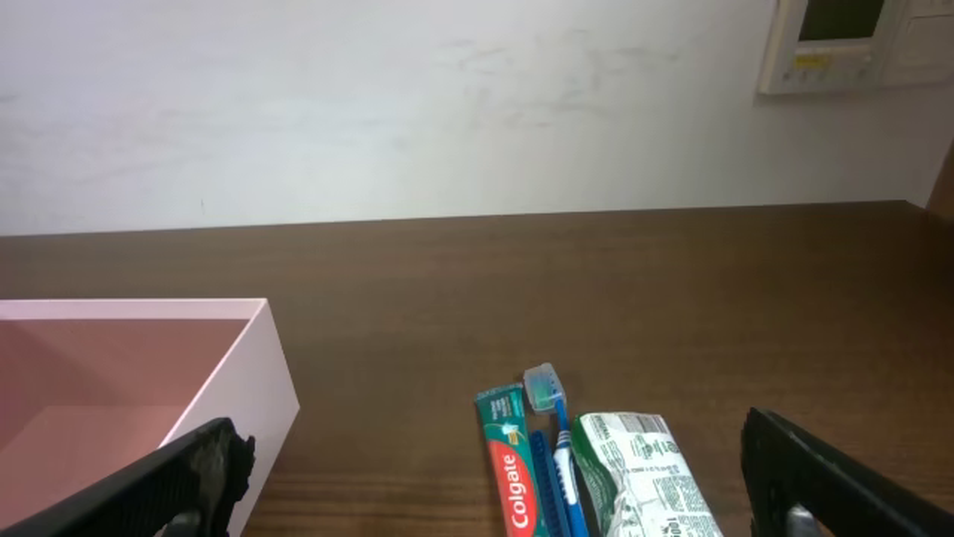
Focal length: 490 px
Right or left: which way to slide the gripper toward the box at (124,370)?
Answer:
The box at (124,370)? left.
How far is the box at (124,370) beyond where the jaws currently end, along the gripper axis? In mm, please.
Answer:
That'd be 197 millimetres.
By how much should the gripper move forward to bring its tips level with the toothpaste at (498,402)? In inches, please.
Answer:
Something like 7.3 inches.
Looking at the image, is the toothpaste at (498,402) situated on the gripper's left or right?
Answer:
Going by the photo, right.
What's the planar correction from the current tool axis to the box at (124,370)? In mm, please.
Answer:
Aligning the claw with the box at (124,370) in gripper coordinates takes 241 millimetres to the left and 131 millimetres down.
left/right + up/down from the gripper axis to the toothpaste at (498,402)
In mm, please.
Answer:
It's 16 millimetres to the right and 146 millimetres down in the gripper's frame.
